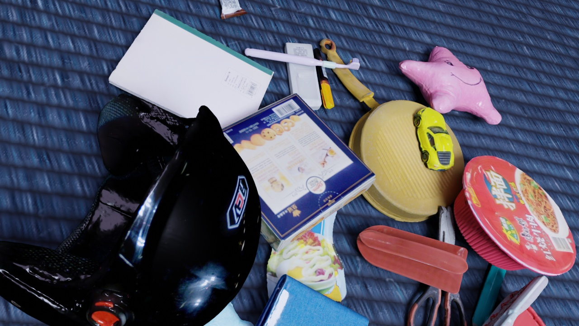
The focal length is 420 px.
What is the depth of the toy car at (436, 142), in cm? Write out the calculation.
Edge pixels: (427, 107), (441, 171)
Physical span across the view ≈ 10.2 cm
Span in pixels = √((441 − 427)² + (171 − 107)²) = 66 px
Depth = focal length × physical span / span in pixels = 420 × 10.2 / 66 = 64.9 cm
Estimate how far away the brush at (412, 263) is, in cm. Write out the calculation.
Edge pixels: (357, 237), (467, 269)
Physical span across the view ≈ 15.8 cm
Span in pixels = √((467 − 357)² + (269 − 237)²) = 115 px
Depth = focal length × physical span / span in pixels = 420 × 15.8 / 115 = 57.7 cm
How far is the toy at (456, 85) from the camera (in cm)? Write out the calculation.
Edge pixels: (433, 48), (497, 124)
Physical span across the view ≈ 17.8 cm
Span in pixels = √((497 − 433)² + (124 − 48)²) = 99 px
Depth = focal length × physical span / span in pixels = 420 × 17.8 / 99 = 75.5 cm
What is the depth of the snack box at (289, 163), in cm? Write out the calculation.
Edge pixels: (254, 112), (326, 217)
Physical span across the view ≈ 17.8 cm
Span in pixels = √((326 − 254)² + (217 − 112)²) = 127 px
Depth = focal length × physical span / span in pixels = 420 × 17.8 / 127 = 58.9 cm
